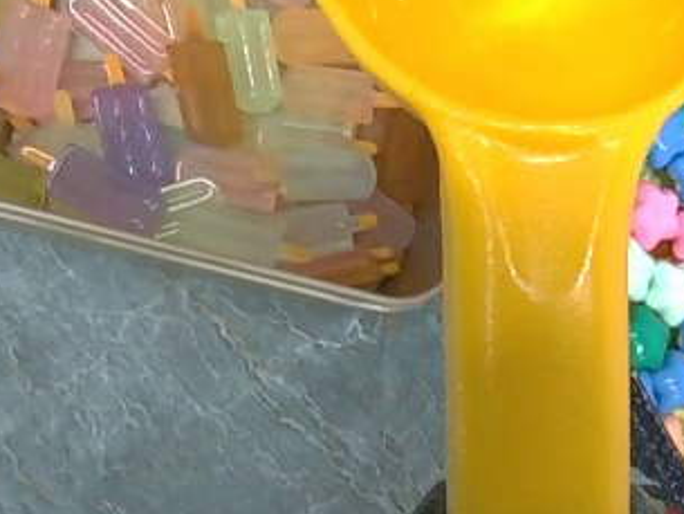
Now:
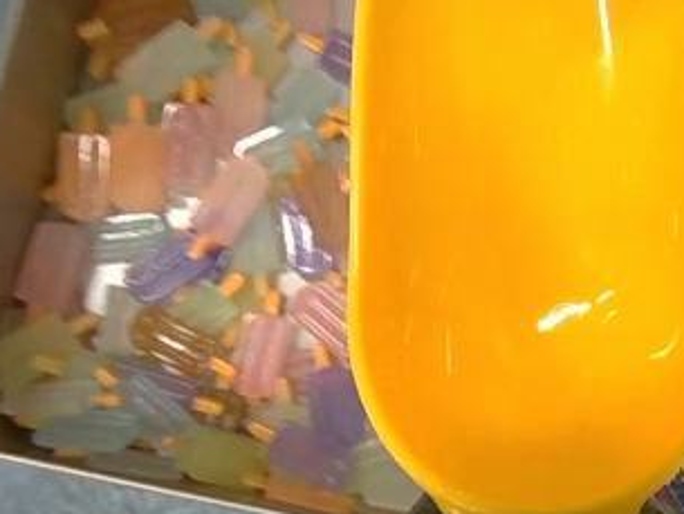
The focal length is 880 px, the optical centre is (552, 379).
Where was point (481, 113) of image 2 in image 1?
out of view
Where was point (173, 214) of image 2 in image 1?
out of view
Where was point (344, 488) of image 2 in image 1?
[153, 233]
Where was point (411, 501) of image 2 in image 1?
[239, 253]
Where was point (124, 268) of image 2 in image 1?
out of view
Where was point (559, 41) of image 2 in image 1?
out of view
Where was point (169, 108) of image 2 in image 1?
out of view
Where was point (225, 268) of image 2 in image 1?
out of view
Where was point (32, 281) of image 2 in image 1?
out of view
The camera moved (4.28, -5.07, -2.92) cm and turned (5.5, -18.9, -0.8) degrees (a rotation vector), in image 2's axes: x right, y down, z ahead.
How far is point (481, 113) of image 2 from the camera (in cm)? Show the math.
Match in image 1: out of view, so can't triangulate
Depth by eye ≈ 14.3 cm
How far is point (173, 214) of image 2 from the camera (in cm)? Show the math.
Match in image 1: out of view, so can't triangulate
Depth by eye ≈ 27.7 cm
